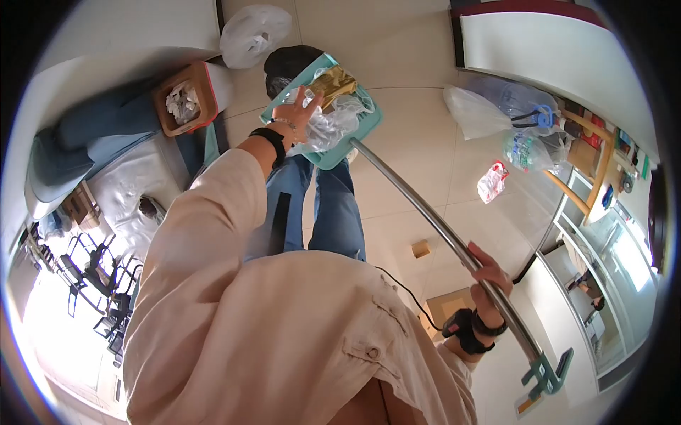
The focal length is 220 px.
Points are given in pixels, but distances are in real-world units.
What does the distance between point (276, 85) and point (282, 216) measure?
1.626 ft

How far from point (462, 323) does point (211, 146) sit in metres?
1.011

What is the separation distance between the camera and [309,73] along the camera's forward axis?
0.479 m

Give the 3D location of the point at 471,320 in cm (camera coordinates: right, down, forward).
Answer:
(22.5, 16.3, 27.6)

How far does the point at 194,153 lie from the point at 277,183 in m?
0.503

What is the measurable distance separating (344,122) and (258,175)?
29.4 centimetres

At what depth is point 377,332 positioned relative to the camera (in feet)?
0.679

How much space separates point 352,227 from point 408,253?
1.607m

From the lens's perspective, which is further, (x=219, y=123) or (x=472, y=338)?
(x=219, y=123)

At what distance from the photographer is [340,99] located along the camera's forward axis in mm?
530

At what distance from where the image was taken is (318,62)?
18.32 inches

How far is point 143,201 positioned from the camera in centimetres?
65.9

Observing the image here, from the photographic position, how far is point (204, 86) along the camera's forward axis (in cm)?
51.4

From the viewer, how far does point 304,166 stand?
2.950 ft

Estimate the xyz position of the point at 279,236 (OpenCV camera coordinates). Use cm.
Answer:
(-11.3, 3.4, 43.4)

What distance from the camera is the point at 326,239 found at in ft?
2.023

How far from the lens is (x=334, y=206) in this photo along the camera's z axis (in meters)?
0.710

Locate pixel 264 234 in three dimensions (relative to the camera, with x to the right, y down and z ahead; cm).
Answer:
(-14.1, 2.8, 42.6)

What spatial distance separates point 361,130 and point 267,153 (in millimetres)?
350
